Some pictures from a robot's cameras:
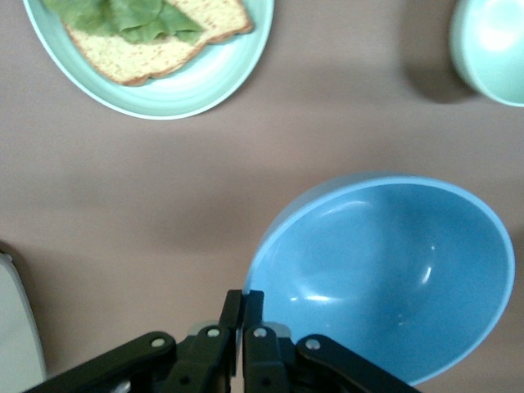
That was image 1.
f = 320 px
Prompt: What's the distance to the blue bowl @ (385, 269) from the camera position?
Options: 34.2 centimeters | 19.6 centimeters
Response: 19.6 centimeters

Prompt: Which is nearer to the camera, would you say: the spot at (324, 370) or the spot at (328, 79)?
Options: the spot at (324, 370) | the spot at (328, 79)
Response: the spot at (324, 370)

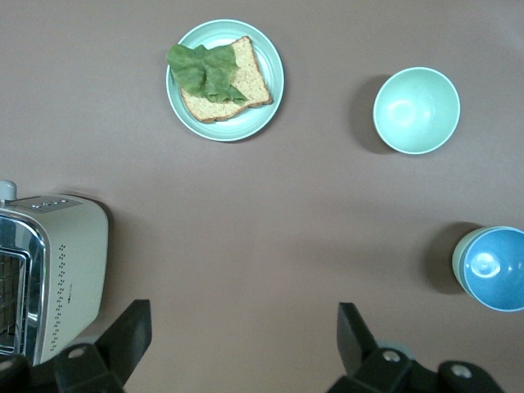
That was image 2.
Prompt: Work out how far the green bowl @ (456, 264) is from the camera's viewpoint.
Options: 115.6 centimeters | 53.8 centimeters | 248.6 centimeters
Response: 53.8 centimeters

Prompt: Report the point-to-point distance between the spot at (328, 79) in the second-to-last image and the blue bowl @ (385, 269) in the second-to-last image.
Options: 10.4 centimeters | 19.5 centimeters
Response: 19.5 centimeters

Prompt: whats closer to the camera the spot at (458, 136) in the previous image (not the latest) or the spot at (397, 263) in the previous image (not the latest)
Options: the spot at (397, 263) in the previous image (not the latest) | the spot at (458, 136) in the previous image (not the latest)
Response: the spot at (397, 263) in the previous image (not the latest)

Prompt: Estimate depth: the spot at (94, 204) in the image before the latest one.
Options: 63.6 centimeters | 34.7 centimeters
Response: 34.7 centimeters

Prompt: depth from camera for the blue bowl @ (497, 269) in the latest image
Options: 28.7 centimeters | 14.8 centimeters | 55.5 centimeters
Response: 55.5 centimeters

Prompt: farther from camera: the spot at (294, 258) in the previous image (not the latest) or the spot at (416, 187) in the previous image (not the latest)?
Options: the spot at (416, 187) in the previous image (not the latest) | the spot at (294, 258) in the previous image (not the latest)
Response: the spot at (294, 258) in the previous image (not the latest)

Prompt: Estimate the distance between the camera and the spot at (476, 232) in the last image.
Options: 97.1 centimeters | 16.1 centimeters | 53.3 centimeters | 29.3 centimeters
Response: 53.3 centimeters

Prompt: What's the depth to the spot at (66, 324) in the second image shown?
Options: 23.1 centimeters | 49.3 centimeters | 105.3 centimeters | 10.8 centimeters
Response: 49.3 centimeters

